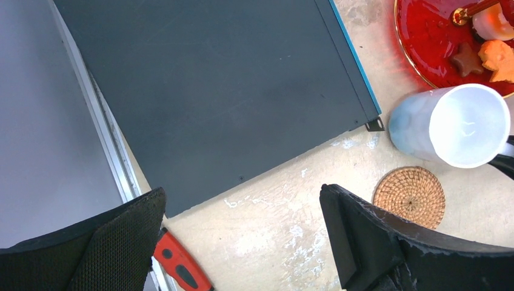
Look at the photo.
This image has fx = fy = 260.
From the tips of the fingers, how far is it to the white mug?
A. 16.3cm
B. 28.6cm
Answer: B
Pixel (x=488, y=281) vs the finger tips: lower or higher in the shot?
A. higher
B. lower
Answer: B
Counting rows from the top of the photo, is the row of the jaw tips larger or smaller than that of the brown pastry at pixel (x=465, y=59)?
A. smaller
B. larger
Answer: B
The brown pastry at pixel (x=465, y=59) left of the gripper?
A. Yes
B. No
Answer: B
